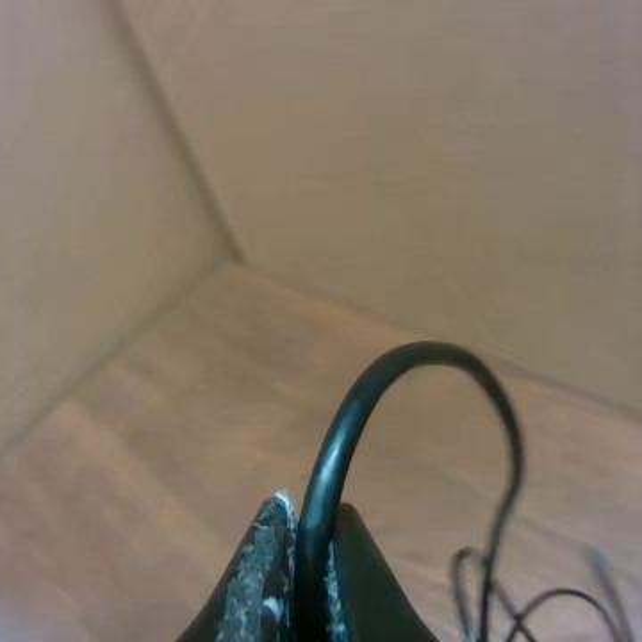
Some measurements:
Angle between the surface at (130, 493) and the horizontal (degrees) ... 0
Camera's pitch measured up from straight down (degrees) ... 50
